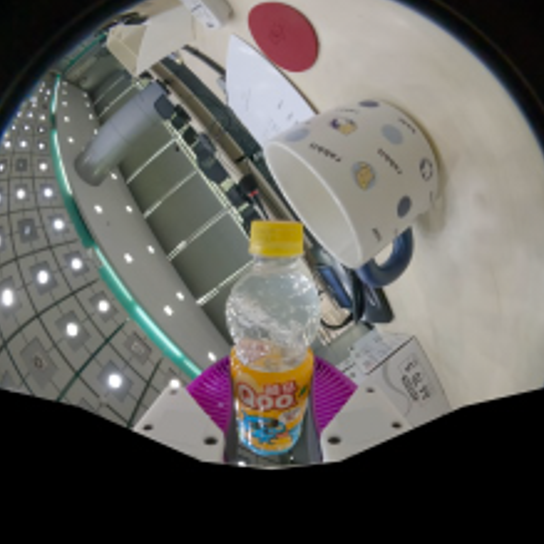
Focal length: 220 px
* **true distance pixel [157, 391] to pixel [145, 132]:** 4.4 meters
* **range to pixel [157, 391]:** 2.1 meters
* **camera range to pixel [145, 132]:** 3.0 meters
